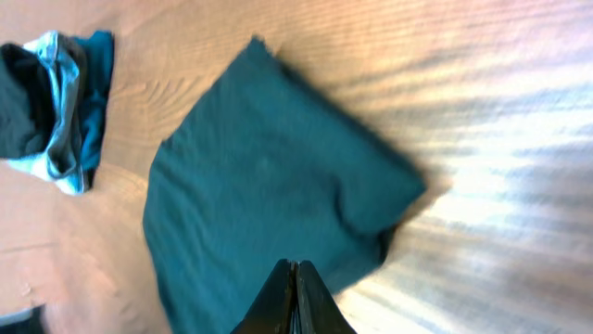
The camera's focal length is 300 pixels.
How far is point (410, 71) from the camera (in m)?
0.155
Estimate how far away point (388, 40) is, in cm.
16.5
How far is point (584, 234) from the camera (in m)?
0.108
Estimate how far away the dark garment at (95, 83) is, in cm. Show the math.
True size ≈ 19.4 cm
Endpoints: (93, 35), (100, 153)
Size in pixels = √((100 − 93)² + (153 − 35)²) = 118 px
Depth = focal length × true size / size in pixels = 300 × 19.4 / 118 = 49.3 cm
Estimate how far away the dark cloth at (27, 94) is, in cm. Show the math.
True size ≈ 15.4 cm
Endpoints: (27, 51), (27, 155)
Size in pixels = 155 − 51 = 104 px
Depth = focal length × true size / size in pixels = 300 × 15.4 / 104 = 44.4 cm
